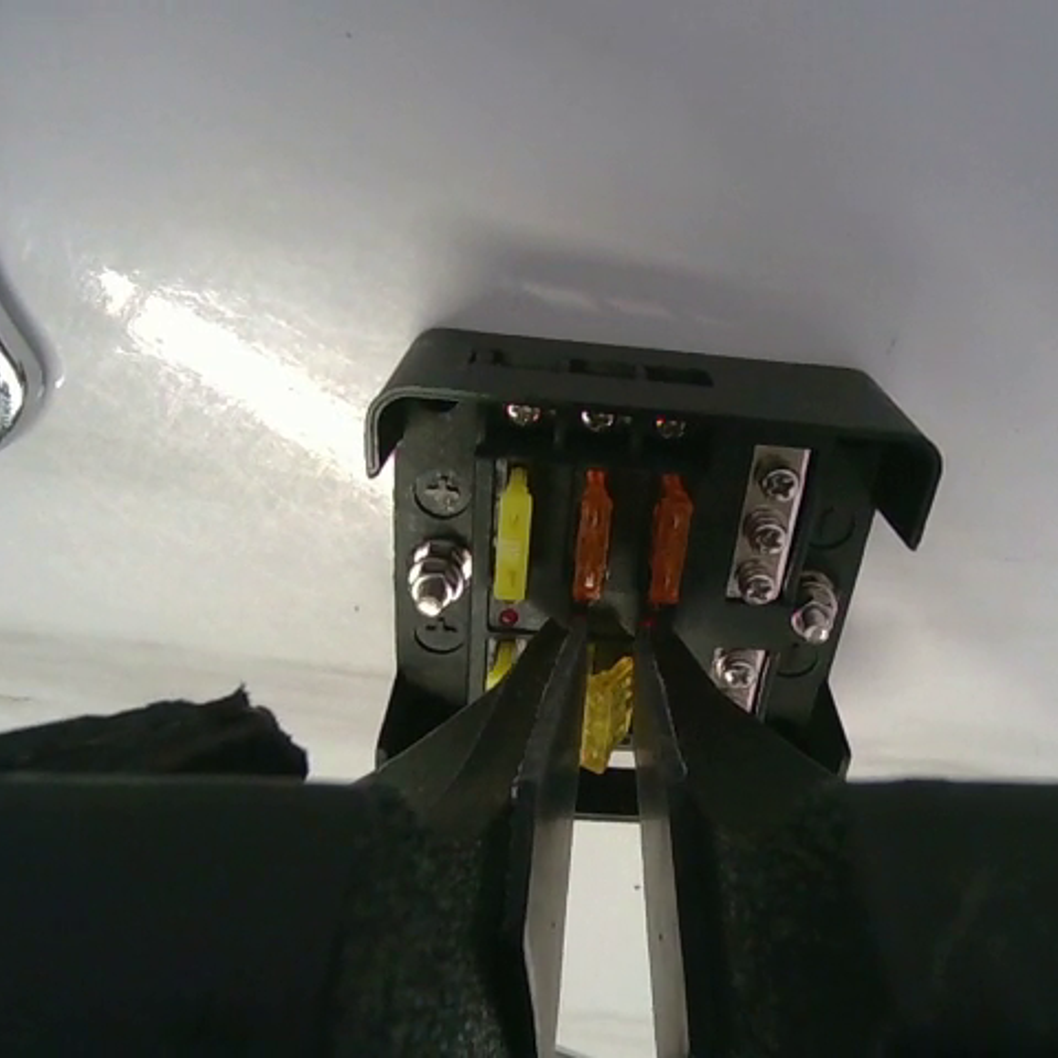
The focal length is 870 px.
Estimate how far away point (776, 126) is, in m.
0.137
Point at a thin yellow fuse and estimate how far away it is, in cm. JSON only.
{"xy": [516, 501], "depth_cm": 13.3}
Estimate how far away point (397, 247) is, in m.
0.143
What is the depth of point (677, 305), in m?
0.150
